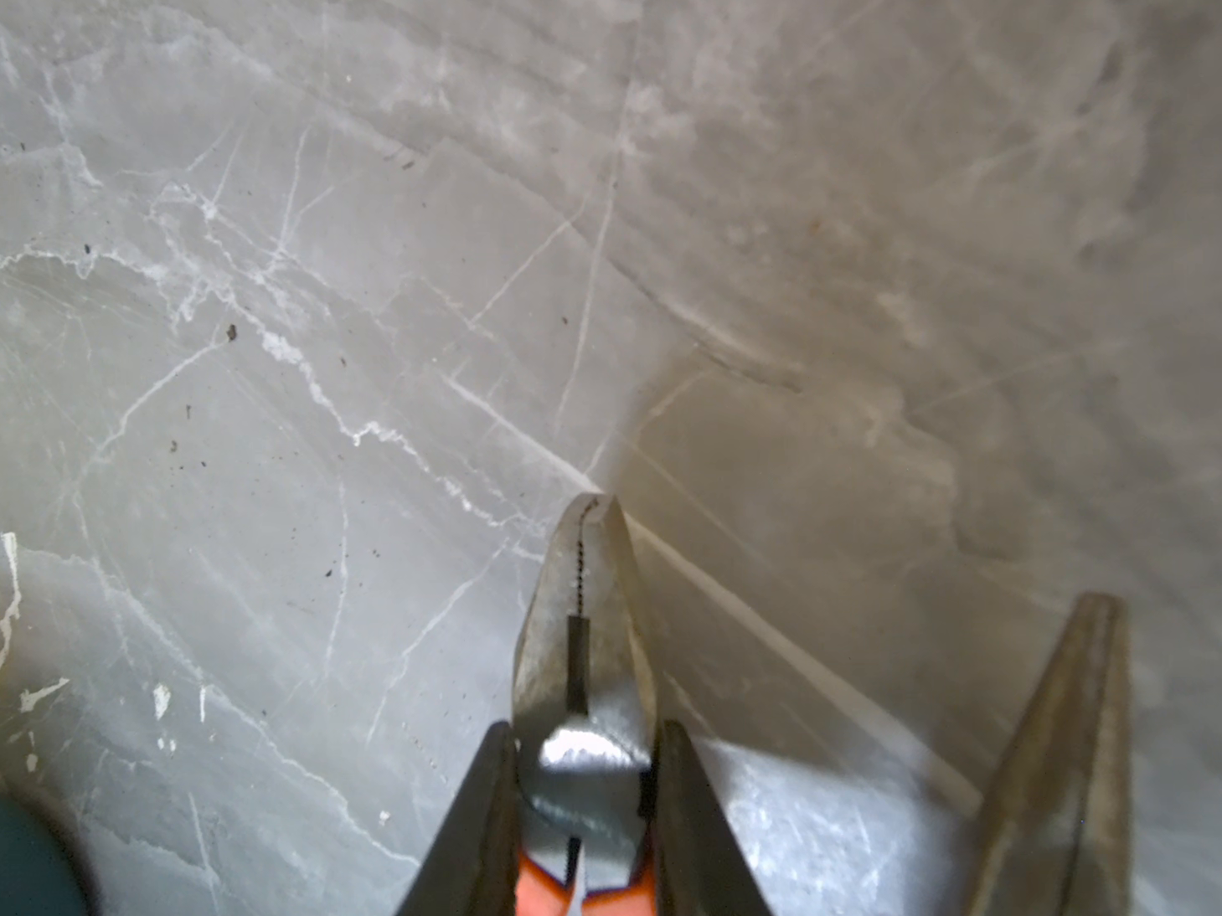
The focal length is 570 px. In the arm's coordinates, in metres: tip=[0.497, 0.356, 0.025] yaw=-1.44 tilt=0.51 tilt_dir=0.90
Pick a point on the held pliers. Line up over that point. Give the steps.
Held pliers: at (579, 665)
Going straight down, the gripper lands at: (577, 754)
Offset right in the image: about 0.005 m
Offset up in the image: about 0.022 m
Image right, in the arm's axes = (cos(yaw), sin(yaw)) = (cos(-1.44), sin(-1.44)) = (0.130, -0.991)
Image up, in the arm's axes = (-sin(yaw), cos(yaw)) = (0.991, 0.130)
Move = offset right * image right + offset up * image up = 0.005 * (0.130, -0.991) + 0.022 * (0.991, 0.130) = (0.022, -0.002) m
Goal = tip + move = (0.497, 0.356) + (0.022, -0.002) = (0.519, 0.354) m
Length of the move = sqrt(0.022^2 + (-0.002)^2) = 0.022 m
Already lined up (within 0.02 m)? 0.022 >= 0.02, so no
